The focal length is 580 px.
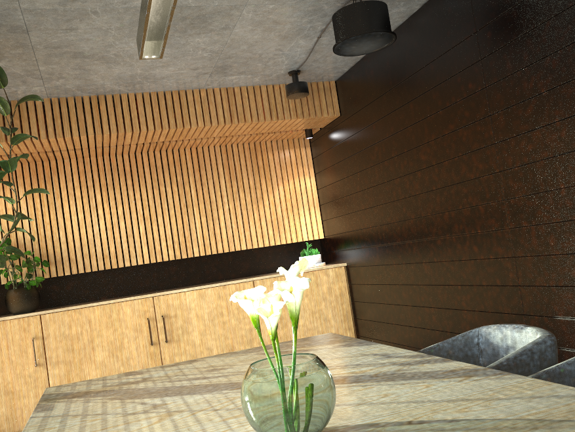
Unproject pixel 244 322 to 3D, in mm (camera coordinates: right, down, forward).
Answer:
(-517, 1292, 7011)

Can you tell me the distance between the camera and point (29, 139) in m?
6.00

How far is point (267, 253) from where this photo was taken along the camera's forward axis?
8.03 meters

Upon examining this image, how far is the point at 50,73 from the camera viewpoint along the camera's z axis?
543cm

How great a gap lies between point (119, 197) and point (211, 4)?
137 inches

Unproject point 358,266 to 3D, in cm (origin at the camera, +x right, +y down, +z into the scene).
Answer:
(87, 62, 715)

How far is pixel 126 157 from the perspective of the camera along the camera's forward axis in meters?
7.40

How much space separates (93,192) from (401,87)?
397 centimetres

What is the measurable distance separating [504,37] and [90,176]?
16.6 ft

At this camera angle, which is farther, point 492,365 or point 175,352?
point 175,352

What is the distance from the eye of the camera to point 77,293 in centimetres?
722

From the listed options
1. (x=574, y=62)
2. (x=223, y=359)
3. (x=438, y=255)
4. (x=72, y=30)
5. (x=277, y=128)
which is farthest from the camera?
(x=277, y=128)

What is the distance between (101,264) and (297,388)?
19.6ft

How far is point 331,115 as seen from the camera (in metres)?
7.07

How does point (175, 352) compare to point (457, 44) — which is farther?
point (175, 352)

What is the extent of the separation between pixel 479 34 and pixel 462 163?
1033mm

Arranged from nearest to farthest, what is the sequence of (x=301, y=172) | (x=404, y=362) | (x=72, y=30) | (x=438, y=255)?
(x=404, y=362) < (x=72, y=30) < (x=438, y=255) < (x=301, y=172)

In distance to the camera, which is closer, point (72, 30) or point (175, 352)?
point (72, 30)

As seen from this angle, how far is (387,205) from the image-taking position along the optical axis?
6.26 metres

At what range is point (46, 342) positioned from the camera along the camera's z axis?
632 centimetres

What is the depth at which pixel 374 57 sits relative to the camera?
20.2 ft

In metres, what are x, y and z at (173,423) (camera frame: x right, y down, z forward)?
(-0.43, 0.78, 2.15)

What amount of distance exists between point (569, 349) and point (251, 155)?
192 inches
